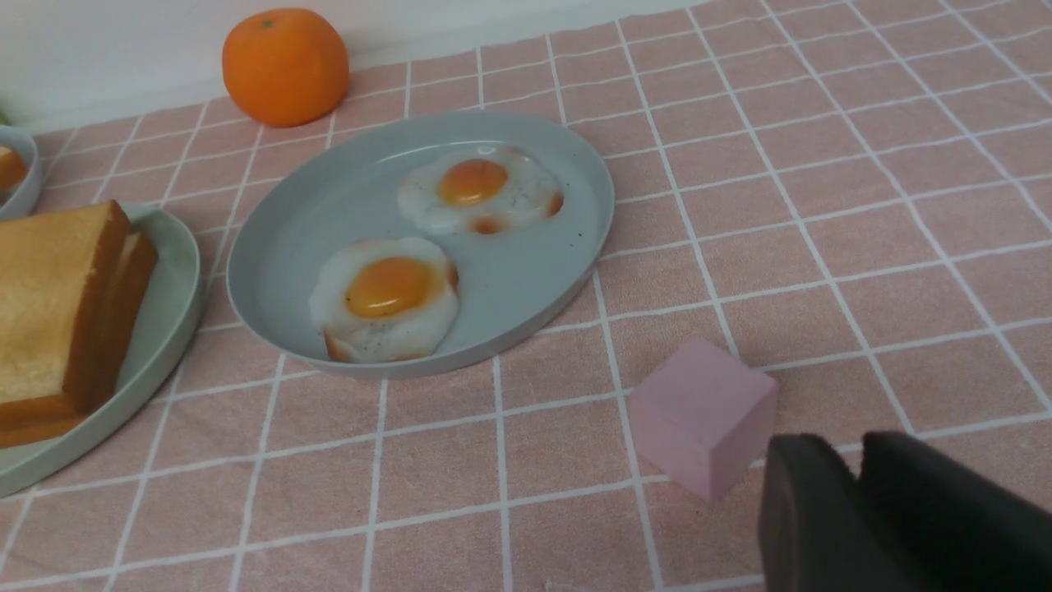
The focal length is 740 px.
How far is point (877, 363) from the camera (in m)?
0.277
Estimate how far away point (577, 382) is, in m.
0.294
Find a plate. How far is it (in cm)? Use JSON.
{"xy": [164, 328], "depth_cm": 35.6}
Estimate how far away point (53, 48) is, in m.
0.517
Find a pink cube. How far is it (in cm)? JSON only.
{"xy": [699, 411], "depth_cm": 23.2}
